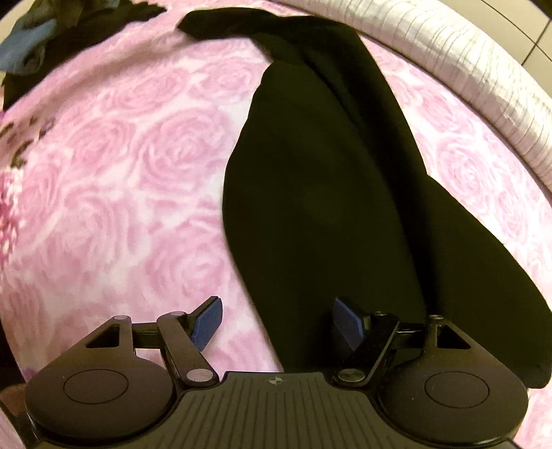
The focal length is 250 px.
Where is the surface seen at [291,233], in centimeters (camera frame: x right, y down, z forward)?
(1.8, -0.5, 19.0)

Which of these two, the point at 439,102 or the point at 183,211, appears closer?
the point at 183,211

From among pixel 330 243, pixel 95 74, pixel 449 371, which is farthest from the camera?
pixel 95 74

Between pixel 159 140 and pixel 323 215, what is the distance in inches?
7.85

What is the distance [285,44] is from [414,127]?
0.756ft

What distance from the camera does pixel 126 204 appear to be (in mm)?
227

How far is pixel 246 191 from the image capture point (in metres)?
0.21

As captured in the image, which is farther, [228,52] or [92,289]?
[228,52]

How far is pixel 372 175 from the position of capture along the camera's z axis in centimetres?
23.2

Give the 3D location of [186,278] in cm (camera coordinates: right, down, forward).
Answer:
(-6.6, 3.2, 20.6)

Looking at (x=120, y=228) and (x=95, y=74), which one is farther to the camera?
(x=95, y=74)

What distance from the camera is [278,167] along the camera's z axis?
0.21 m

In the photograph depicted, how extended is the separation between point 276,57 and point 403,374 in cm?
40.0

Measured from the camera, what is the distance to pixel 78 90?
29.9cm

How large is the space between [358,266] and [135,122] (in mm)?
298

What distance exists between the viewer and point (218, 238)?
0.725ft

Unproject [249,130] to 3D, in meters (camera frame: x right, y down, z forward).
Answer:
(-0.018, -0.115, 0.256)

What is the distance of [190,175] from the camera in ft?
0.80

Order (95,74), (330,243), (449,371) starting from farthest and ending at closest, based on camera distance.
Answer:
(95,74), (330,243), (449,371)

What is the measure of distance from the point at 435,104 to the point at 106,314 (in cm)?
53.3

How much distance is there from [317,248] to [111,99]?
0.35 metres

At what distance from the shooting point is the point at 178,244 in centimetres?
21.6

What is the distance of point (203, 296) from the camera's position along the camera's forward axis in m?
0.20
